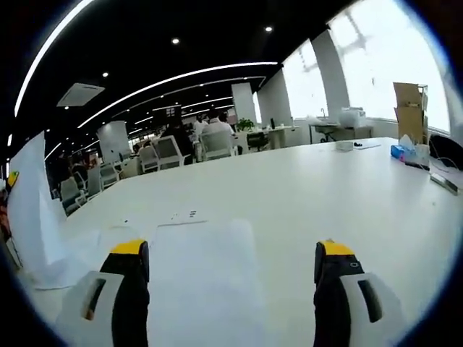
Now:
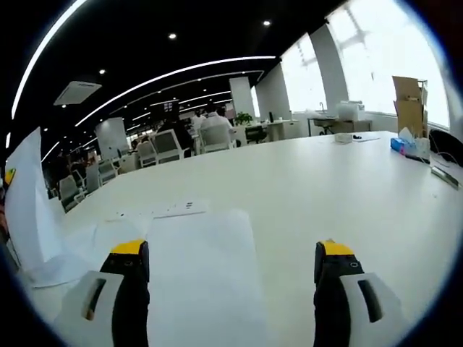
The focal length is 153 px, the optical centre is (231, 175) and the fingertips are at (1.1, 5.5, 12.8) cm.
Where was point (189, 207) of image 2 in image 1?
[193, 216]
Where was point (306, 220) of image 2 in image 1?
[306, 227]
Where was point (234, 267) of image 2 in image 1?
[235, 273]
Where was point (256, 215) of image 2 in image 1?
[258, 223]
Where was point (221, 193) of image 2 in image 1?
[223, 202]
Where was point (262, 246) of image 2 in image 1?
[264, 254]
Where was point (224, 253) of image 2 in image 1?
[226, 260]
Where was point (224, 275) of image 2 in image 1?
[226, 281]
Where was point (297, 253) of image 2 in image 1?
[298, 259]
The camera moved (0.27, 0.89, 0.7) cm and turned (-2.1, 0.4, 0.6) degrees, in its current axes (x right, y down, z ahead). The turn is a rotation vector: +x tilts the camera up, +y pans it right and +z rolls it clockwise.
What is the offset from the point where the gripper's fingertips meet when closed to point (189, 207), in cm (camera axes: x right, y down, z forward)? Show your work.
Match in image 1: (193, 216)
Lens distortion: small
With the camera's turn undone = (193, 216) rotated by (2.1, -0.4, -0.6) degrees = (193, 211)
Shift in x = 193 - 189 = 4 px, too small to triangulate
Depth ~ 31.4 cm
Right of the camera ~ -9.0 cm
Down from the camera ~ 6.9 cm
Offset = (right, down, depth) - fingertips = (-9.0, 6.9, 31.4) - (1.1, 5.5, 12.8) = (-10.1, 1.4, 18.6) cm
Would the fingertips close on that exact spot? no
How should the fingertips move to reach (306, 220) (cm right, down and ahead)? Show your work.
Match in image 1: (306, 227)
Lens distortion: too large to triangulate
Depth ~ 20.7 cm
Right of the camera ~ 11.4 cm
Down from the camera ~ 6.8 cm
Offset = (right, down, depth) - fingertips = (11.4, 6.8, 20.7) - (1.1, 5.5, 12.8) = (10.3, 1.3, 7.9) cm
Would the fingertips close on that exact spot? no
